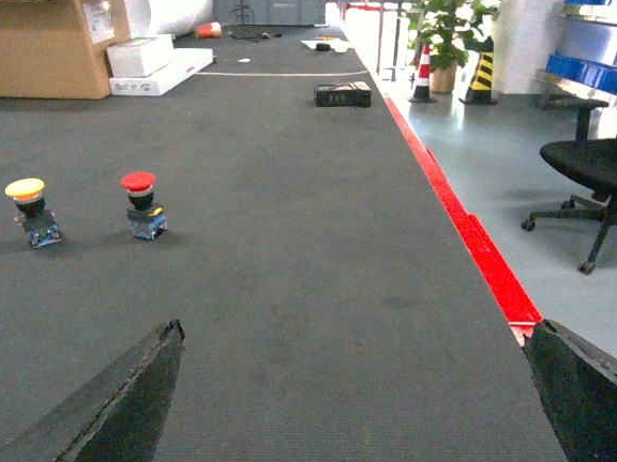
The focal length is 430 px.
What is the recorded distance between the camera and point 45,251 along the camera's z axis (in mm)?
520

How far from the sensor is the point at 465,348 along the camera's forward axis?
1.283ft

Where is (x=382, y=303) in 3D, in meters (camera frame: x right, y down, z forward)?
(0.077, 0.075, 0.444)

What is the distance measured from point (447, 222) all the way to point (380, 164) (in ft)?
0.75

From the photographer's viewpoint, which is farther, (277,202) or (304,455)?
(277,202)

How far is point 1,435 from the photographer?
0.32 meters

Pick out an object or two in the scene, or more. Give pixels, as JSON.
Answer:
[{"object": "rack", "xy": [606, 67]}, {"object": "office chair", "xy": [599, 172]}]

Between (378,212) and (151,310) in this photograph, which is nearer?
(151,310)

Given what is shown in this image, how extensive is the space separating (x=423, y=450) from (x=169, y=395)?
0.27 metres

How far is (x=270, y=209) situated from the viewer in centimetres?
62.8

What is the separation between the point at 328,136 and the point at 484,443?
0.71 meters

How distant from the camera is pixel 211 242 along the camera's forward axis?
544 millimetres

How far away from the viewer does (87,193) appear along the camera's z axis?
66.5cm

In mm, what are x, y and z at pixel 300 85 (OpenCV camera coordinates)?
(-25, -451, 1331)

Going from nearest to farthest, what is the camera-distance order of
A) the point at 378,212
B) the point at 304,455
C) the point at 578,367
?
the point at 578,367 → the point at 304,455 → the point at 378,212

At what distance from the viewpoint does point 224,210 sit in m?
0.62

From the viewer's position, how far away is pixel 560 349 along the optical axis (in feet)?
0.29

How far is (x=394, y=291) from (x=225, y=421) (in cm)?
22.3
